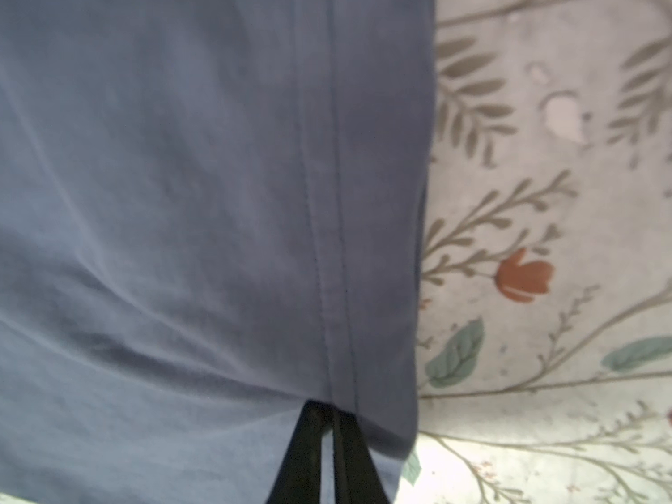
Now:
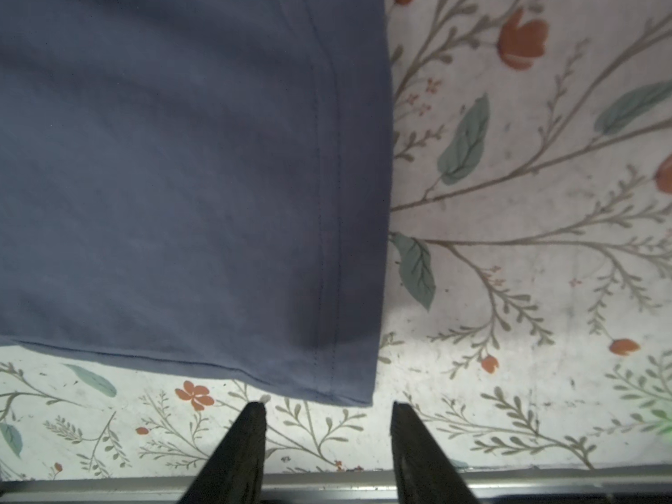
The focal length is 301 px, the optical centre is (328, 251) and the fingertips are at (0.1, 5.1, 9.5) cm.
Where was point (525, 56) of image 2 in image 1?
[526, 291]
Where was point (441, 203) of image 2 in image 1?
[428, 402]
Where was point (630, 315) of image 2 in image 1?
out of view
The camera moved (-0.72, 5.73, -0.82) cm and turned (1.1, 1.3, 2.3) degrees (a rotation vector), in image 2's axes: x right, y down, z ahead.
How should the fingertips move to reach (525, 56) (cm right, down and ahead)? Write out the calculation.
Same point in image 1: (526, 291)
Lens distortion: small
Corrected for the turn = (526, 291) rotated by (-1.1, -1.3, -2.3) degrees = (518, 289)
Shift in y = 289 − 56 = 233 px
Pixels from centre = 289 − 251 = 38 px
Depth = (focal length × move down − pixels from centre × move ahead) ÷ shift = (301 × 5.73 − 38 × (-0.82)) ÷ 233 = (1724.73 − (-31.16)) ÷ 233 = 1755.89 ÷ 233 = 7.5 cm
Right of the camera ≈ 4.9 cm
Down from the camera ≈ -4.6 cm
From the fingertips = (right, down, depth) − fingertips = (4.9, -4.6, 7.5) − (0.1, 5.1, 9.5) = (4.8, -9.7, -2.0) cm
Between the fingers? no
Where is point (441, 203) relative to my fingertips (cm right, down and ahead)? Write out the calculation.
Same point in image 1: (428, 402)
Lens distortion: small
Corrected for the turn = (428, 402) rotated by (-1.1, -1.3, -2.3) degrees = (427, 404)
Shift in y = 404 − 203 = 201 px
Pixels from centre = 404 − 251 = 153 px
Depth = (focal length × move down − pixels from centre × move ahead) ÷ shift = (301 × 5.73 − 153 × (-0.82)) ÷ 201 = (1724.73 − (-125.46)) ÷ 201 = 1850.19 ÷ 201 = 9.2 cm
Right of the camera = (x − centre x) × depth ÷ focal length = (441 − 328) × 9.2 ÷ 301 = 3.5 cm
Down from the camera = (y − centre y) × depth ÷ focal length = (203 − 251) × 9.2 ÷ 301 = -1.5 cm
From the fingertips = (right, down, depth) − fingertips = (3.5, -1.5, 9.2) − (0.1, 5.1, 9.5) = (3.4, -6.6, -0.3) cm
Between the fingers? no
